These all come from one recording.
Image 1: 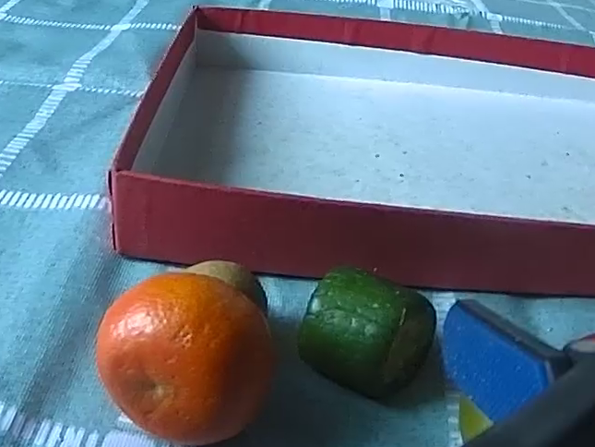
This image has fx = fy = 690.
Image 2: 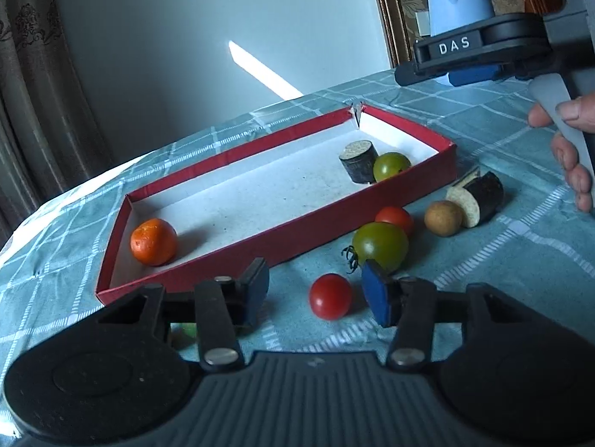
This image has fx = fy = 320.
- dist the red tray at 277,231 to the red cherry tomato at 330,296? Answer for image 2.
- The distance is about 6.3 cm.
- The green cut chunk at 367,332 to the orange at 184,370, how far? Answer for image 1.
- Roughly 5.3 cm in a straight line.
